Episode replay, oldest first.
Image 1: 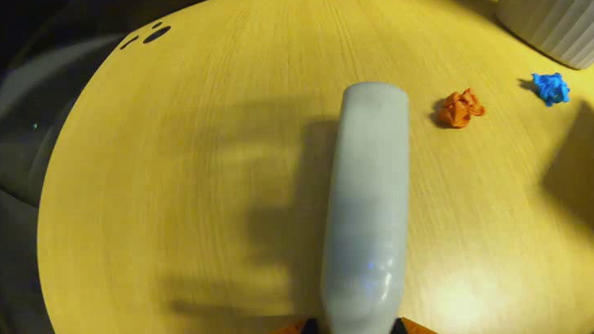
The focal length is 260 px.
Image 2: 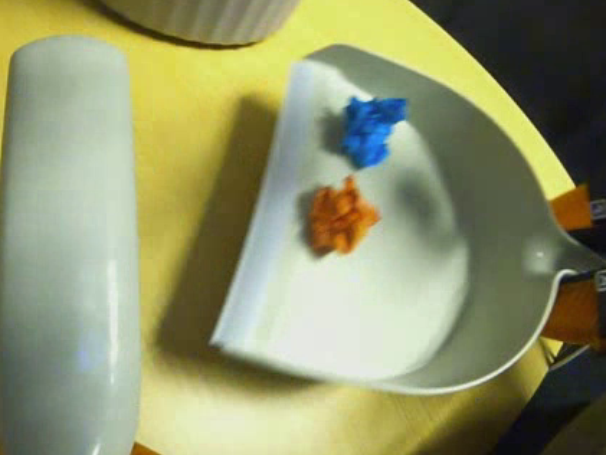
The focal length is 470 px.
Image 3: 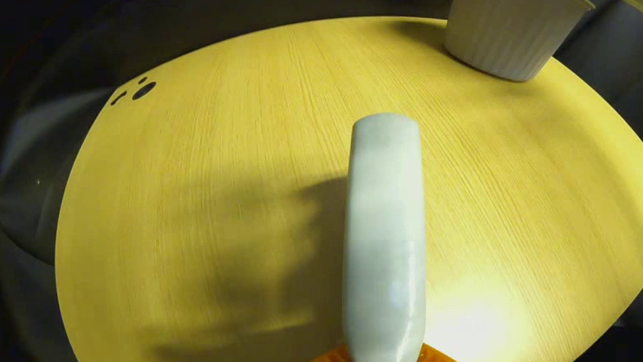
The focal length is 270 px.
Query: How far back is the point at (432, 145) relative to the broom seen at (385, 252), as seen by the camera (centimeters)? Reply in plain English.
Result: The point at (432, 145) is farther by 12.2 cm.
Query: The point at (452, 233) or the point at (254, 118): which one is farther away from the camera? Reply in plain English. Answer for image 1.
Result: The point at (254, 118) is the farther one.
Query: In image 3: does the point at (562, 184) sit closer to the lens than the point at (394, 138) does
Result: no
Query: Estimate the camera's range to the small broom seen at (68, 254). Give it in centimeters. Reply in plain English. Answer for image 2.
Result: 8.7 cm, roughly.
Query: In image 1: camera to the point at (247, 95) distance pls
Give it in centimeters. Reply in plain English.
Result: About 20.3 cm.
